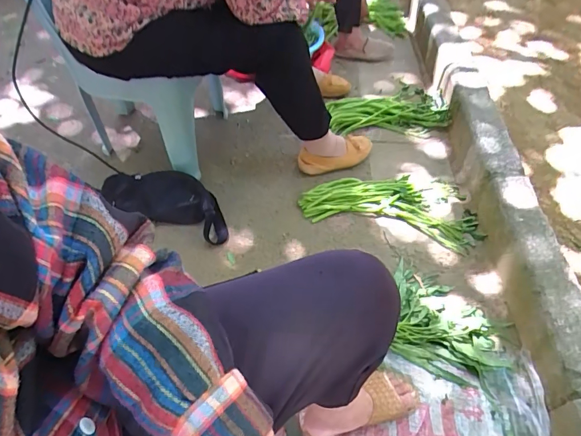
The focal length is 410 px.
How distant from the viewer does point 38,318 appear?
0.829 ft

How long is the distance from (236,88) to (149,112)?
31.5cm

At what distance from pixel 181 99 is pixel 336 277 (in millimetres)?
650

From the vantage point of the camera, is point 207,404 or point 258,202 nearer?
point 207,404

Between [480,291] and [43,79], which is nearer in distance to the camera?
[480,291]

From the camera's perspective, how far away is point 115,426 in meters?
0.31

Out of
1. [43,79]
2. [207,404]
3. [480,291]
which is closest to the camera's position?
[207,404]

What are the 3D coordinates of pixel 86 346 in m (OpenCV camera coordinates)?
(-0.136, 0.086, 0.264)

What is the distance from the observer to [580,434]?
27.48 inches

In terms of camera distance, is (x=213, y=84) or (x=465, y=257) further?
(x=213, y=84)

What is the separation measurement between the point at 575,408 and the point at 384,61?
1311 mm

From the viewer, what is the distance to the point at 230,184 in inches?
44.57

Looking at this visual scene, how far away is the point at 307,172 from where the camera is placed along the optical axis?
3.755 feet

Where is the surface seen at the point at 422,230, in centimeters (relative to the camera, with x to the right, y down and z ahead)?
(33.6, 3.3, 105.8)

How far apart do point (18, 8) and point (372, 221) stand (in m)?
1.76

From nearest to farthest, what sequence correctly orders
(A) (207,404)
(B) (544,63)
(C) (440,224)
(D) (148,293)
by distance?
(A) (207,404) → (D) (148,293) → (C) (440,224) → (B) (544,63)

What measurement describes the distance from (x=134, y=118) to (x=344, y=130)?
0.67m

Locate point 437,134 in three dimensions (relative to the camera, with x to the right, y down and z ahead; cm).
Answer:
(46.4, -26.6, 131.5)

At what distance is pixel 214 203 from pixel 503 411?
2.473ft

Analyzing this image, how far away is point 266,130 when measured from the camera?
129.7cm

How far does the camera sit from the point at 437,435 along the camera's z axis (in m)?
0.77

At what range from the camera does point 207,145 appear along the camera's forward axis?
1154 millimetres

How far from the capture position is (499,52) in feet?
5.61
